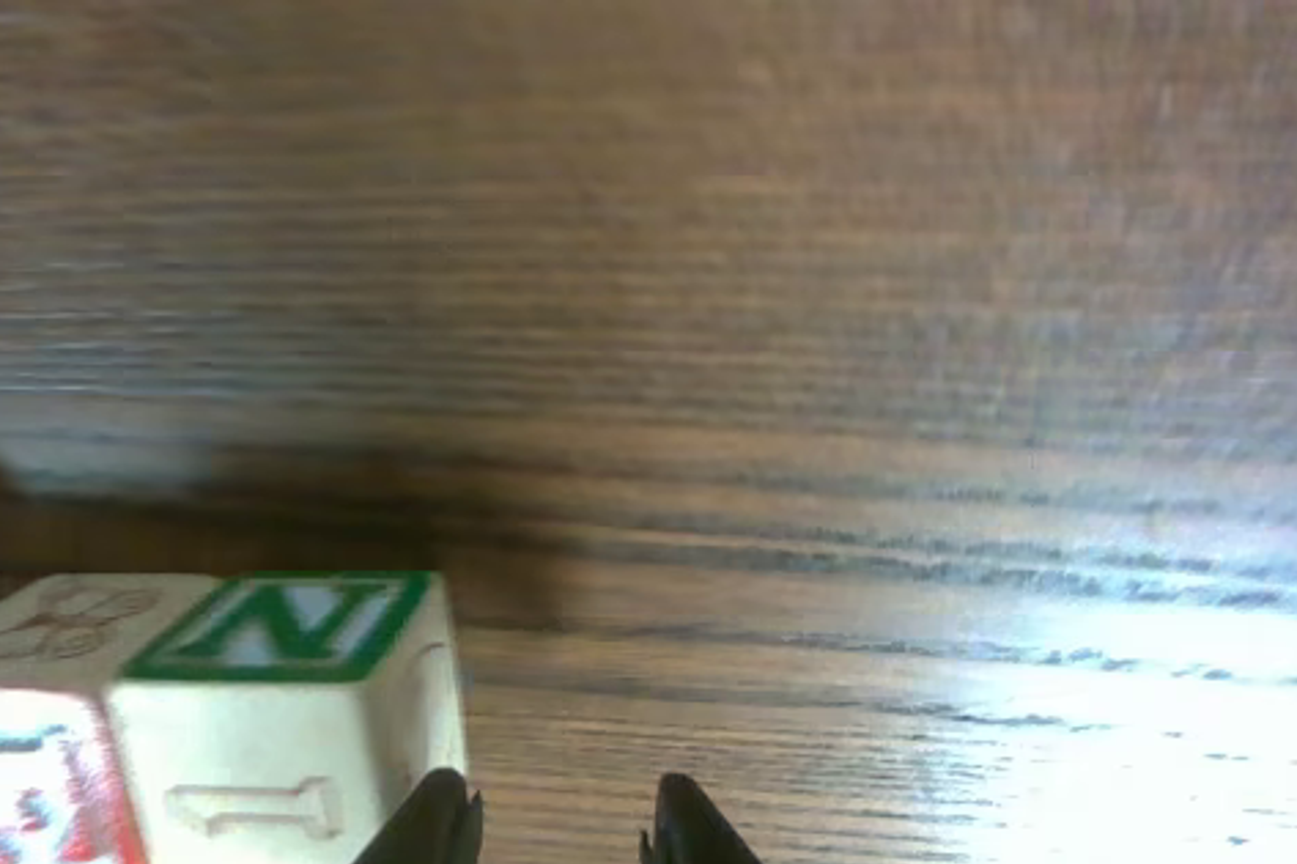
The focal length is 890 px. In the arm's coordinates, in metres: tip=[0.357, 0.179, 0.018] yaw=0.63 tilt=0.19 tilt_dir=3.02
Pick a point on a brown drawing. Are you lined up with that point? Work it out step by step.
Brown drawing: pixel (64, 632)
Going straight down, the gripper lands at: (581, 691)
Gap right in the image ≈ -0.062 m
Gap up in the image ≈ 0.012 m
Image right, in the arm's axes = (cos(yaw), sin(yaw)) = (cos(0.63), sin(0.63)) = (0.808, 0.589)
Image up, in the arm's axes = (-sin(yaw), cos(yaw)) = (-0.589, 0.808)
Move = gap right × image right + gap up × image up = -0.062 × (0.808, 0.589) + 0.012 × (-0.589, 0.808) = (-0.057, -0.027) m
Goal = tip + move = (0.357, 0.179) + (-0.057, -0.027) = (0.300, 0.152) m
Distance to move = √((-0.057)² + (-0.027)²) = 0.063 m
Lined up (within 0.02 m)? 0.063 ≥ 0.02, so no
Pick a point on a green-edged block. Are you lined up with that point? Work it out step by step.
Green-edged block: pixel (292, 626)
Going straight down, the gripper lands at: (581, 691)
Gap right in the image ≈ -0.033 m
Gap up in the image ≈ 0.014 m
Image right, in the arm's axes = (cos(yaw), sin(yaw)) = (cos(0.63), sin(0.63)) = (0.808, 0.589)
Image up, in the arm's axes = (-sin(yaw), cos(yaw)) = (-0.589, 0.808)
Move = gap right × image right + gap up × image up = -0.033 × (0.808, 0.589) + 0.014 × (-0.589, 0.808) = (-0.035, -0.008) m
Goal = tip + move = (0.357, 0.179) + (-0.035, -0.008) = (0.322, 0.171) m
Distance to move = √((-0.035)² + (-0.008)²) = 0.036 m
Lined up (within 0.02 m)? 0.036 ≥ 0.02, so no
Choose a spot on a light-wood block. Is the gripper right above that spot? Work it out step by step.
Light-wood block: pixel (283, 709)
Going straight down, the gripper lands at: (581, 691)
Gap right in the image ≈ -0.028 m
Gap up in the image ≈ 0.013 m (as if seen from straight overhead; perspective puts the point's pixel below the landing spot)
Image right, in the arm's axes = (cos(yaw), sin(yaw)) = (cos(0.63), sin(0.63)) = (0.808, 0.589)
Image up, in the arm's axes = (-sin(yaw), cos(yaw)) = (-0.589, 0.808)
Move = gap right × image right + gap up × image up = -0.028 × (0.808, 0.589) + 0.013 × (-0.589, 0.808) = (-0.030, -0.006) m
Goal = tip + move = (0.357, 0.179) + (-0.030, -0.006) = (0.327, 0.173) m
Distance to move = √((-0.030)² + (-0.006)²) = 0.031 m
Lined up (within 0.02 m)? 0.031 ≥ 0.02, so no
